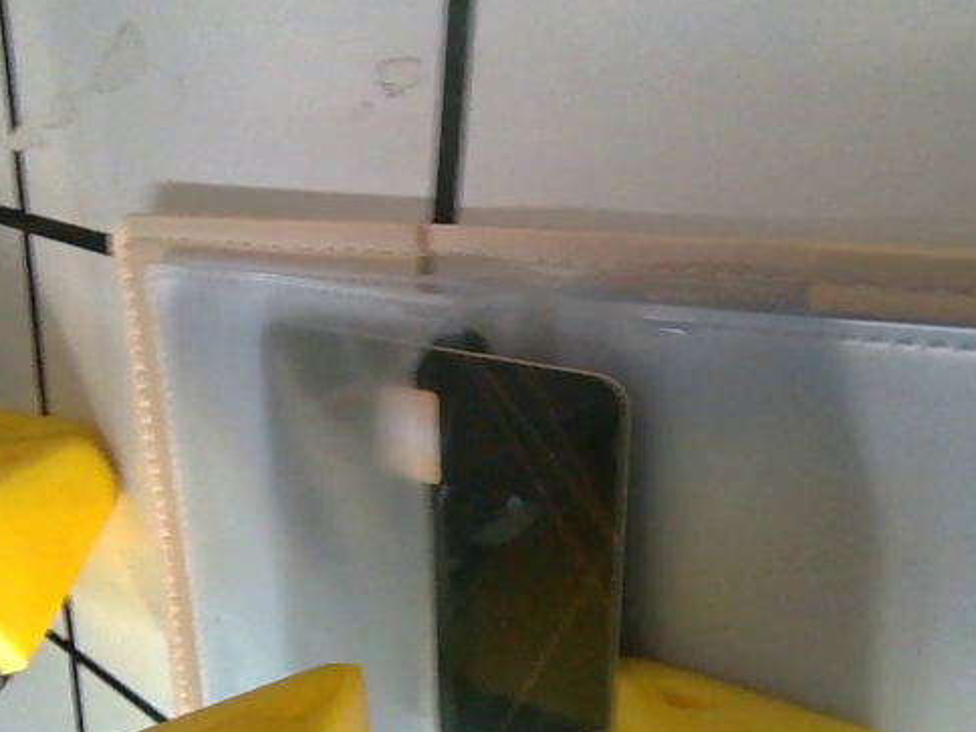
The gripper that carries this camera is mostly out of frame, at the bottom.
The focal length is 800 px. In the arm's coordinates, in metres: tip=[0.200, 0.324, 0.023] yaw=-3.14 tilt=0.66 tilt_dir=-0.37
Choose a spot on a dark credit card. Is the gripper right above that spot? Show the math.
Dark credit card: pixel (527, 561)
Going straight down, the gripper lands at: (487, 700)
Offset right in the image: about 0.006 m
Offset up in the image: about 0.019 m
Image right, in the arm's axes = (cos(yaw), sin(yaw)) = (cos(-3.14), sin(-3.14)) = (-1.000, -0.002)
Image up, in the arm's axes = (-sin(yaw), cos(yaw)) = (0.002, -1.000)
Move = offset right * image right + offset up * image up = 0.006 * (-1.000, -0.002) + 0.019 * (0.002, -1.000) = (-0.006, -0.019) m
New position = tip + move = (0.200, 0.324) + (-0.006, -0.019) = (0.194, 0.305) m
Length of the move = sqrt((-0.006)^2 + (-0.019)^2) = 0.01992 m
Lined up (within 0.02 m)? 0.01992 < 0.02, so yes
